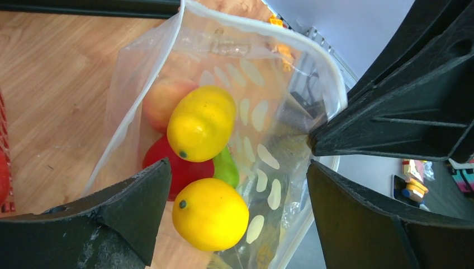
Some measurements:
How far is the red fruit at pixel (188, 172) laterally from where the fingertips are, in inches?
left 2.0
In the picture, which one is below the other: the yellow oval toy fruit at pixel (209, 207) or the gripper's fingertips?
The yellow oval toy fruit at pixel (209, 207)
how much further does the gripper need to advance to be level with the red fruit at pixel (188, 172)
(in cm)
4.1
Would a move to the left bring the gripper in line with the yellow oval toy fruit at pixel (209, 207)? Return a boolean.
True
